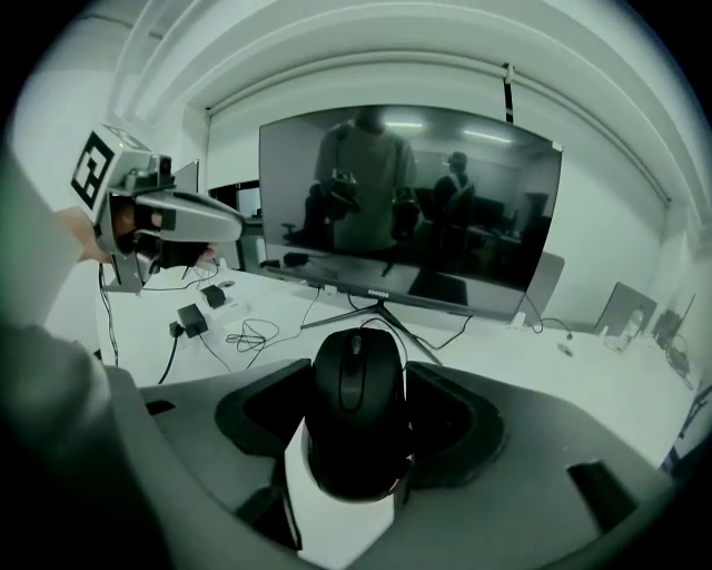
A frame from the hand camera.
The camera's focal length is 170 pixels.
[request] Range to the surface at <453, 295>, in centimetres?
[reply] 31.5
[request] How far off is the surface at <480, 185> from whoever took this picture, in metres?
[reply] 0.221
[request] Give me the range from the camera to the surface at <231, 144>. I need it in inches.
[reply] 28.7
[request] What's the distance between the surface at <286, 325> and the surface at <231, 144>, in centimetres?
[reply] 119.3
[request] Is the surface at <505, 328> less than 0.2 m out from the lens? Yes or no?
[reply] no
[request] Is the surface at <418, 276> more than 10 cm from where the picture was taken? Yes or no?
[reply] yes
